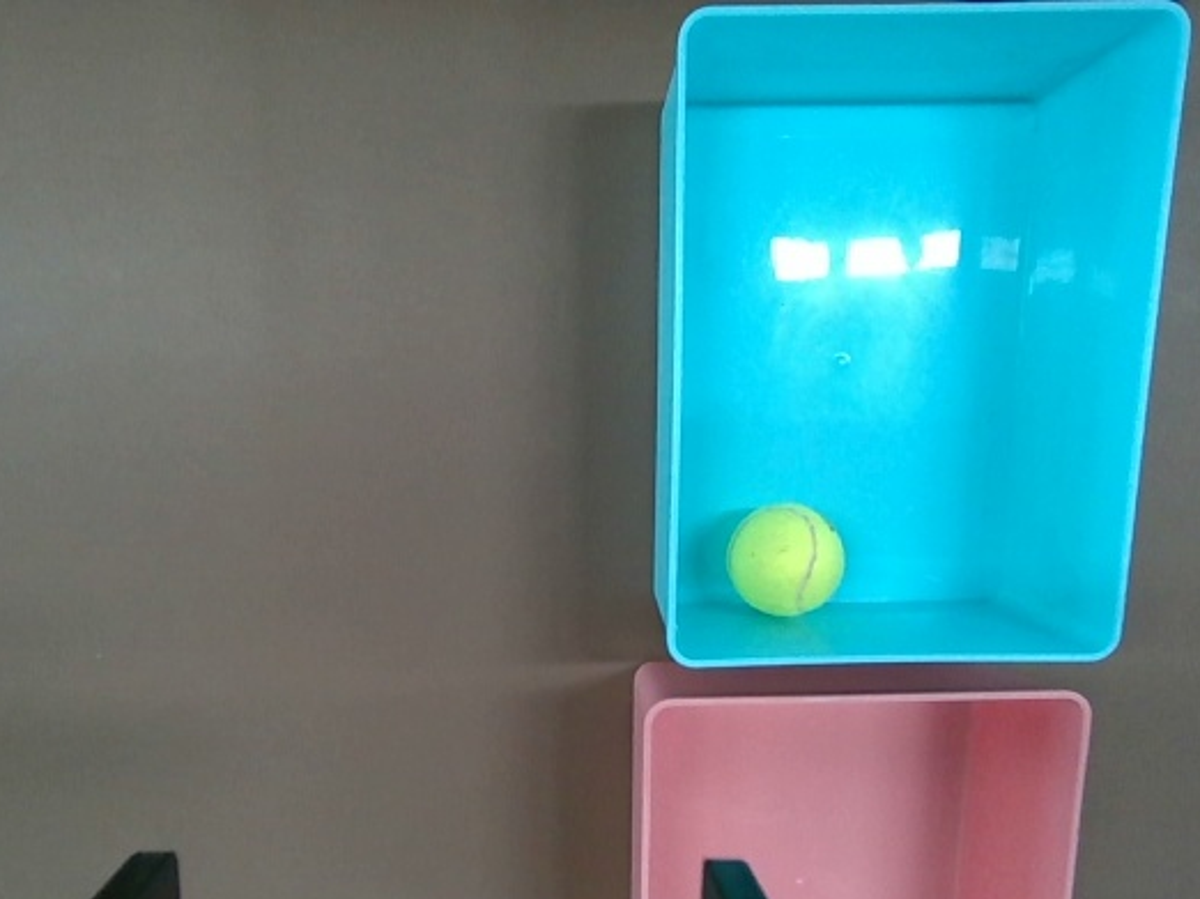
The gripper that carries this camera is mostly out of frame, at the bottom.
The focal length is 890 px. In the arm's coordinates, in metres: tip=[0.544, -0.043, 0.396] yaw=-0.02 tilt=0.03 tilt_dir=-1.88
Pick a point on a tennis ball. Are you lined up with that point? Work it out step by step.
Tennis ball: pixel (785, 557)
Where the gripper would land: (488, 561)
Offset right in the picture ≈ 0.168 m
Offset up in the picture ≈ 0.008 m
Picture right, in the arm's axes = (cos(yaw), sin(yaw)) = (cos(-0.02), sin(-0.02)) = (1.000, -0.020)
Picture up, in the arm's axes = (-sin(yaw), cos(yaw)) = (0.020, 1.000)
Move = offset right × picture right + offset up × picture up = 0.168 × (1.000, -0.020) + 0.008 × (0.020, 1.000) = (0.168, 0.005) m
Target = tip + move = (0.544, -0.043) + (0.168, 0.005) = (0.712, -0.038) m
Length of the move = √(0.168² + 0.005²) = 0.168 m
Lined up (within 0.02 m)? 0.168 ≥ 0.02, so no
